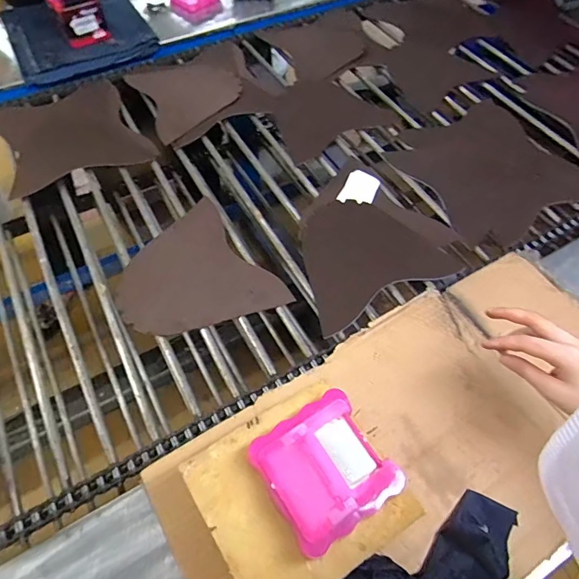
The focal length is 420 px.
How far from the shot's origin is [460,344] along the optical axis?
1.894ft

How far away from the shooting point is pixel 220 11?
1.064m

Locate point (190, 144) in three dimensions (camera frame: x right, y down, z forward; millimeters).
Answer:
(-191, -279, 817)

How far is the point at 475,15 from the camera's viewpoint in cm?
110.1

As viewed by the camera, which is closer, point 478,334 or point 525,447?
point 525,447

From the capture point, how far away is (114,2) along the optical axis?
1053 millimetres

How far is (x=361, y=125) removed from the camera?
2.939ft

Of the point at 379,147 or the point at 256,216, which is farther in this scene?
the point at 379,147

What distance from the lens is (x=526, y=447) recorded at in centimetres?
50.3

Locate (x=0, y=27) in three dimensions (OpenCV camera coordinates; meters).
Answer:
(-0.686, -0.620, 1.007)

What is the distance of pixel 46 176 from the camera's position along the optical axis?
786mm

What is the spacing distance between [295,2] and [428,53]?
1.197 feet

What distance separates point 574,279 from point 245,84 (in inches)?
28.47

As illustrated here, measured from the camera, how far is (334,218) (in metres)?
0.718

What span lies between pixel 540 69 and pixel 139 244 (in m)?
0.926

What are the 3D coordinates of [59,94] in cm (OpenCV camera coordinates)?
(-48.7, -41.2, 89.8)

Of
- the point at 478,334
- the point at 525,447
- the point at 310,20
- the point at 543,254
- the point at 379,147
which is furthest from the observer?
the point at 310,20

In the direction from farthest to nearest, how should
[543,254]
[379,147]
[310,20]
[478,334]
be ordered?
[310,20] → [379,147] → [543,254] → [478,334]

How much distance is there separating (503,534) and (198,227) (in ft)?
1.936

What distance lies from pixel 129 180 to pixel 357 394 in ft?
1.816

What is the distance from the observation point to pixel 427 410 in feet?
1.738

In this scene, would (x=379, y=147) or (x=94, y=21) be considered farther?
(x=94, y=21)

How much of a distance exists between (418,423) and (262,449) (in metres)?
0.228
